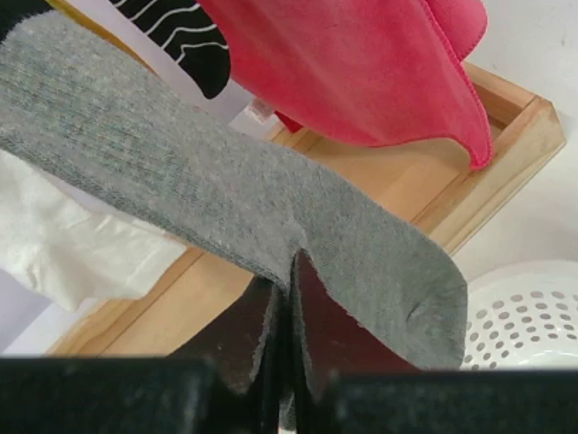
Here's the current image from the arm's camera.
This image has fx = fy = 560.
Query: How far is pixel <139, 169> from where the picture was taken?
Result: 0.115 m
Query: whether pixel <513, 209> is farther from the viewer than pixel <169, 119>
Return a boolean.
Result: true
Query: Given pixel <476, 2> and pixel <315, 124>, return the one closer to the camera.
Result: pixel <476, 2>
Query: What depth would a depth sensor at the camera report for pixel <483, 392>?
Result: 0.034 m
